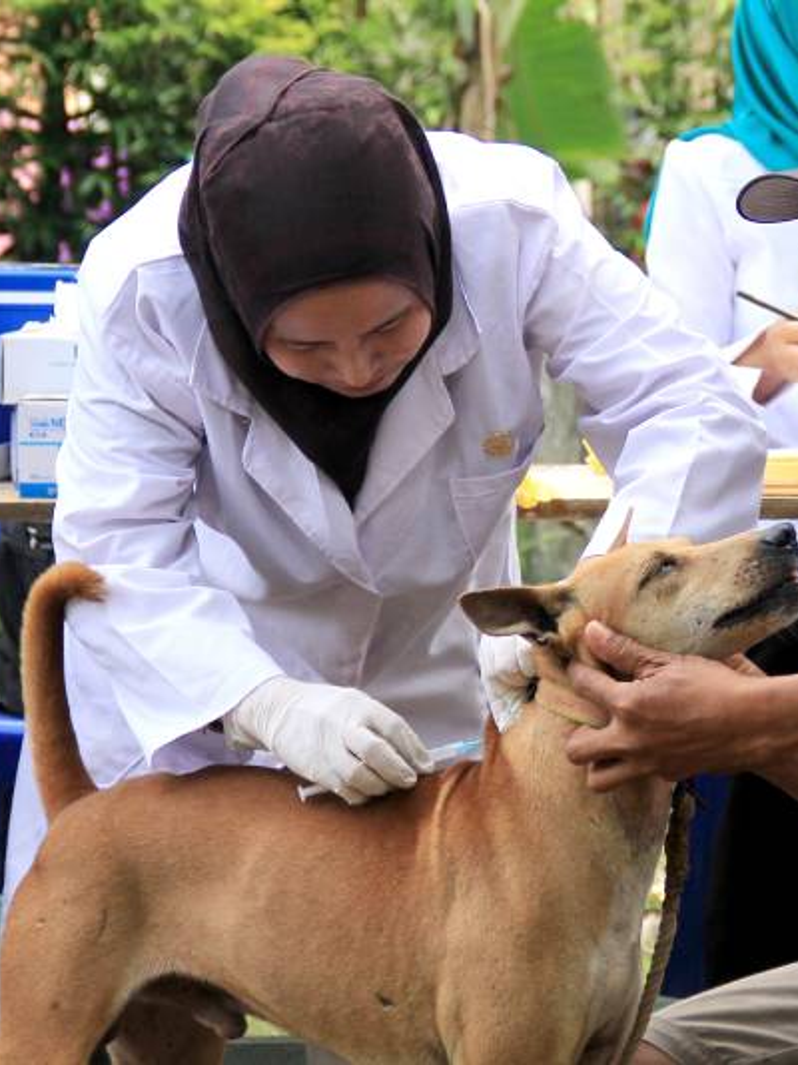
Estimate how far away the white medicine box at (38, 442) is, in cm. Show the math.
Edge pixels: (40, 398), (34, 498)
Real size ≈ 17.1 cm
Apparent size = √((40 - 34)² + (498 - 398)²) = 100 px
Focal length ≈ 2170 px
Depth = focal length · real size / apparent size = 2170 · 17.1 / 100 = 371.1 cm
